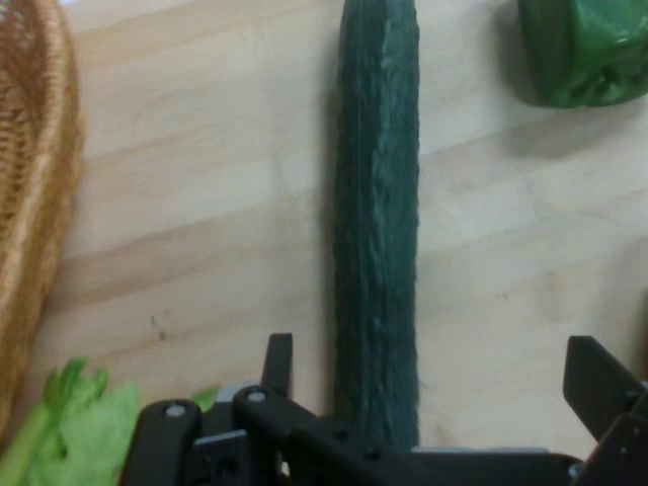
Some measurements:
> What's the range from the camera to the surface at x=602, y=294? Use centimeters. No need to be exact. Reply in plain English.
Roughly 29 cm.
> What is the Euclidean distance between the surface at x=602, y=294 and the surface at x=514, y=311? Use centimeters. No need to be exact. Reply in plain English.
Just about 4 cm.
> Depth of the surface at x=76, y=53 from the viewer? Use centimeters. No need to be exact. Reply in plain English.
That's 32 cm.
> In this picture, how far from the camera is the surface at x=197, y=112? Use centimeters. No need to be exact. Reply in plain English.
It's roughly 31 cm from the lens.
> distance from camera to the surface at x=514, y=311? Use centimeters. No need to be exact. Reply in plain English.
Close to 28 cm.
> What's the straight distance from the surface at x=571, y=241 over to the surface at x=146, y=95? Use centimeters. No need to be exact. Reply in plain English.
Approximately 22 cm.
